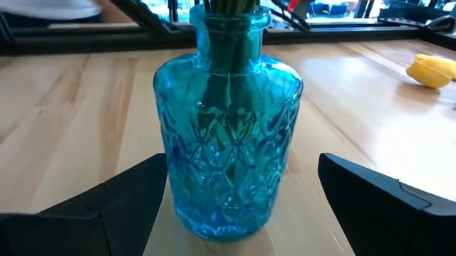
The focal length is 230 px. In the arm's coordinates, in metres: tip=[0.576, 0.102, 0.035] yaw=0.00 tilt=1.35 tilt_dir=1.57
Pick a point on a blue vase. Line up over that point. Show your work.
Blue vase: at (229, 91)
Going straight down, the gripper lands at: (249, 164)
Error right in the image ≈ -0.010 m
Error up in the image ≈ -0.005 m, ignoring height (the point only appears above the landing spot because of the viewpoint)
Image right, in the arm's axes = (cos(yaw), sin(yaw)) = (cos(0.00), sin(0.00)) = (1.000, 0.000)
Image up, in the arm's axes = (-sin(yaw), cos(yaw)) = (0.000, 1.000)
Move = error right × image right + error up × image up = -0.010 × (1.000, 0.000) + (-0.005) × (0.000, 1.000) = (-0.010, -0.005) m
New position = tip + move = (0.576, 0.102) + (-0.010, -0.005) = (0.566, 0.097) m
Length of the move = √((-0.010)² + (-0.005)²) = 0.011 m
Already lined up (within 0.02 m)? 0.011 < 0.02, so yes
